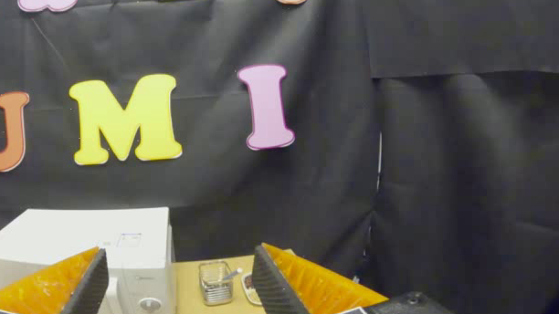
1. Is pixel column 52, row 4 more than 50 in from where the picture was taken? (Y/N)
N
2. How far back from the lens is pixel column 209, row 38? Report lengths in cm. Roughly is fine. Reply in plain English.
The range from the camera to pixel column 209, row 38 is 87 cm.
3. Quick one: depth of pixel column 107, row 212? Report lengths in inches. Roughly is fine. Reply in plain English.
Pixel column 107, row 212 is at a depth of 26 in.
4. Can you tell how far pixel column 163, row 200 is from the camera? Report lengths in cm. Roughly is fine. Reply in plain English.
Along the camera's viewing axis, pixel column 163, row 200 is 91 cm out.
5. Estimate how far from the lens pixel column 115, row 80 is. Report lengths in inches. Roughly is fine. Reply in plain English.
Looking through the camera, pixel column 115, row 80 is about 31 in away.
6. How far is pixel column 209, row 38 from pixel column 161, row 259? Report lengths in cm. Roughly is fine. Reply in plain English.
The Euclidean distance from pixel column 209, row 38 to pixel column 161, row 259 measures 77 cm.
